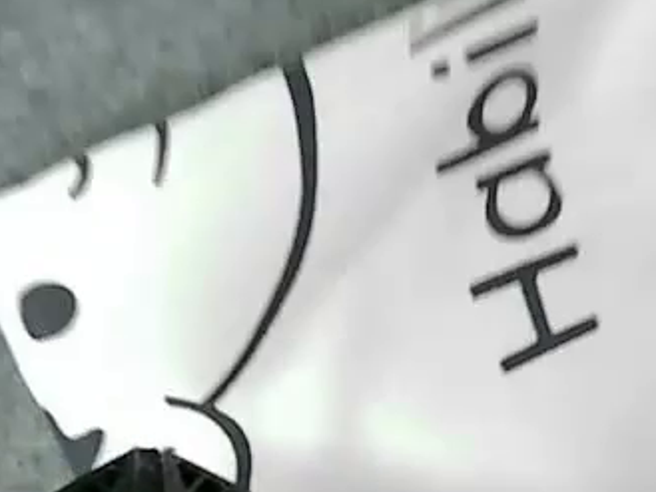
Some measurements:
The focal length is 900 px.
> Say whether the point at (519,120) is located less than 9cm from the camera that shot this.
no
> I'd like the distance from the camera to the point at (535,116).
roughly 15.9cm
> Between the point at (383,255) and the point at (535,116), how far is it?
roughly 3.3cm
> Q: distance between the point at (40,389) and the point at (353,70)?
roughly 7.6cm
